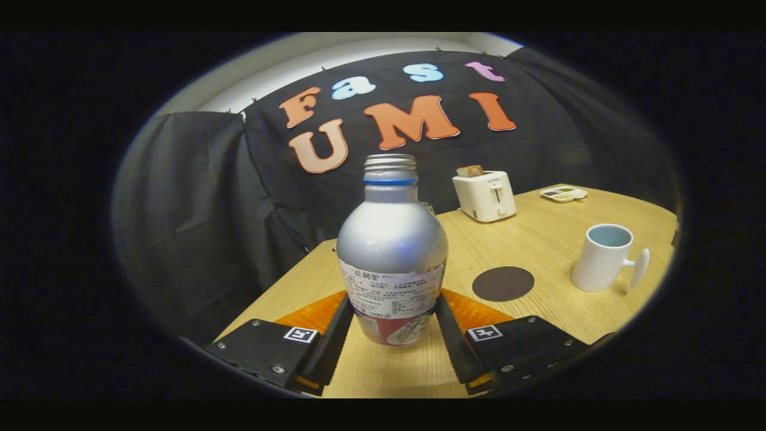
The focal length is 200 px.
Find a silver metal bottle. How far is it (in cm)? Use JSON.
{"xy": [392, 245], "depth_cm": 9.1}
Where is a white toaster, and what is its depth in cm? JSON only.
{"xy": [486, 194], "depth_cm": 44.6}
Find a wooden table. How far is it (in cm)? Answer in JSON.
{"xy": [539, 239], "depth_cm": 29.5}
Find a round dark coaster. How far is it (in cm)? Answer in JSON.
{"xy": [503, 283], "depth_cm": 23.4}
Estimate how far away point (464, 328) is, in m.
0.08
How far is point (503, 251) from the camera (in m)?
0.32
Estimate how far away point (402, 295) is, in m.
0.10
